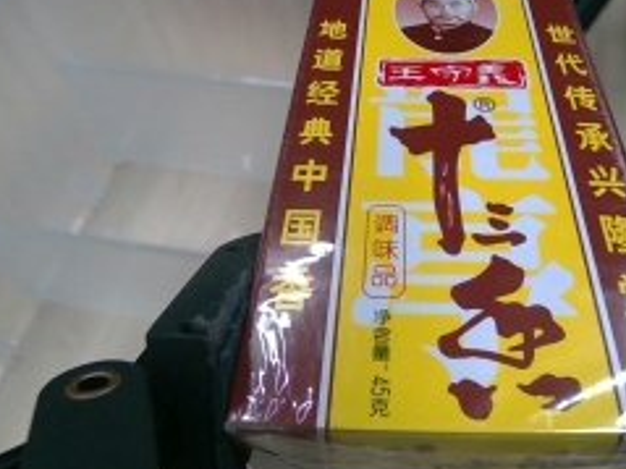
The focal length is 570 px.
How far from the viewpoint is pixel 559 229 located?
0.079 metres

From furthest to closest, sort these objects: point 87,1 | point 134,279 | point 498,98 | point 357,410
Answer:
point 87,1, point 134,279, point 498,98, point 357,410

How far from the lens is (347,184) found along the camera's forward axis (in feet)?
0.291

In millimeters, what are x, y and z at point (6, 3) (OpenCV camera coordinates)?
(-108, -83, 221)

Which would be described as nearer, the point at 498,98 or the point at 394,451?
the point at 394,451

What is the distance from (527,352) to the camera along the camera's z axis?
69 mm

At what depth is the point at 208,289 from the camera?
3.16 inches

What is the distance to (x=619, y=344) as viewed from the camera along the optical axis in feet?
0.222

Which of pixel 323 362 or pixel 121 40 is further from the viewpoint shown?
pixel 121 40

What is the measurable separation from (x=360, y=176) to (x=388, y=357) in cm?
3.1

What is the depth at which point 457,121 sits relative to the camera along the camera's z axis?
0.095 meters

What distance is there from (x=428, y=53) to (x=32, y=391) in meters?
0.197

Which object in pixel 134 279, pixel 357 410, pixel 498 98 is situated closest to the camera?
pixel 357 410

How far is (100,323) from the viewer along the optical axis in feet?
0.791

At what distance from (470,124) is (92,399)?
0.069 metres

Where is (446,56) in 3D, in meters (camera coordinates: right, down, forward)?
(0.026, -0.035, 0.110)

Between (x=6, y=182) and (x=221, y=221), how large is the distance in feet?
0.267

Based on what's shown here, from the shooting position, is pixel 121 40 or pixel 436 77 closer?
pixel 436 77

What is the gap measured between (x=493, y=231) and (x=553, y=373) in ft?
0.074

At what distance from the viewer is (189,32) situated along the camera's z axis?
0.840 ft

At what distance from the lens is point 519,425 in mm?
64

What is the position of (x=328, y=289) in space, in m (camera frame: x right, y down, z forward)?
(0.002, 0.007, 0.078)
